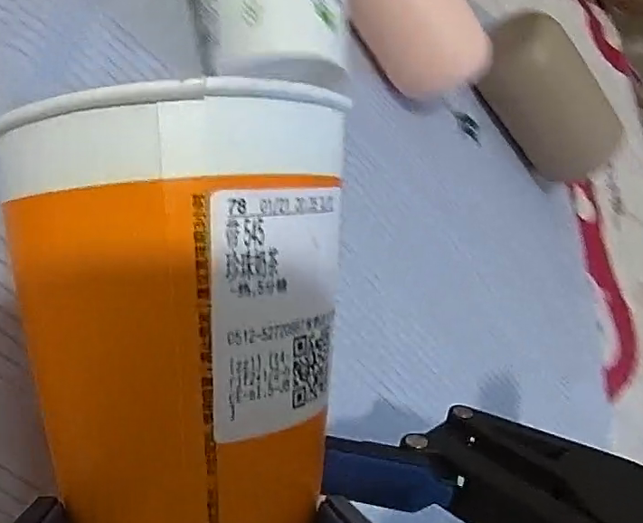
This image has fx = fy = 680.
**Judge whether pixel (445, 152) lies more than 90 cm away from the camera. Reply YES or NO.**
NO

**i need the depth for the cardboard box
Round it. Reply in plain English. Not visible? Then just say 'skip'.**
skip

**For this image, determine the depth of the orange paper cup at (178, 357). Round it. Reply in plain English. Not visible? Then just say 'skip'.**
The orange paper cup at (178, 357) sits about 10 cm away.

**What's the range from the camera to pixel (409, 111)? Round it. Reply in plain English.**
Roughly 37 cm.

